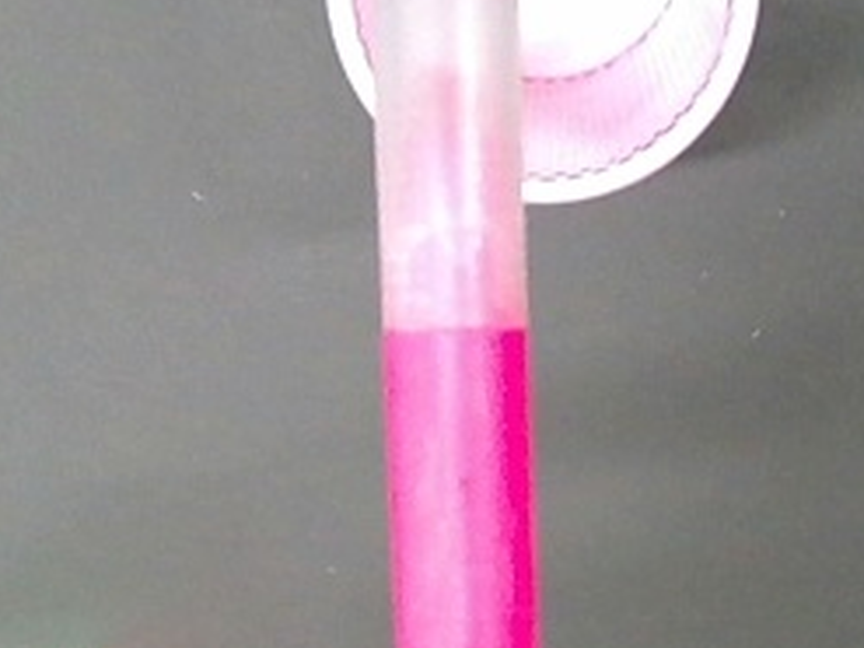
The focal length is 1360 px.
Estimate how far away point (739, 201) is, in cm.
40.3
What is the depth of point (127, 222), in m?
0.402
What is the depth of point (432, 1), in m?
0.136
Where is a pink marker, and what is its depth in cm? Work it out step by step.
Pixel: (452, 89)
Edges: (392, 585), (531, 580)
Size in the image = √((531 − 392)² + (585 − 580)²) = 139 px
True size ≈ 1.5 cm
Depth = focal length × true size ÷ size in the image = 1360 × 1.5 ÷ 139 = 14.7 cm
